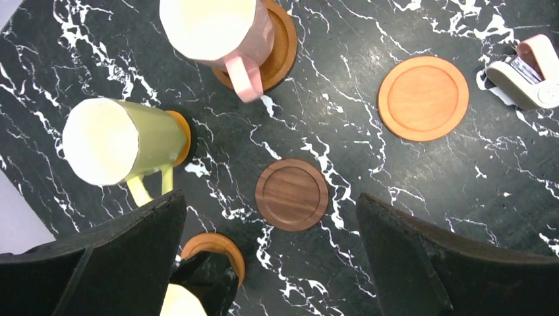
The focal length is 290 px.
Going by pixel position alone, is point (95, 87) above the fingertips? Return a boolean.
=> True.
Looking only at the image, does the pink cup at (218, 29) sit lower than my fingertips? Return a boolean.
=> False.
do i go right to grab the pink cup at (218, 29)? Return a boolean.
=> False
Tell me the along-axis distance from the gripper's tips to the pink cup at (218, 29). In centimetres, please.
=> Around 14.5 cm to go.
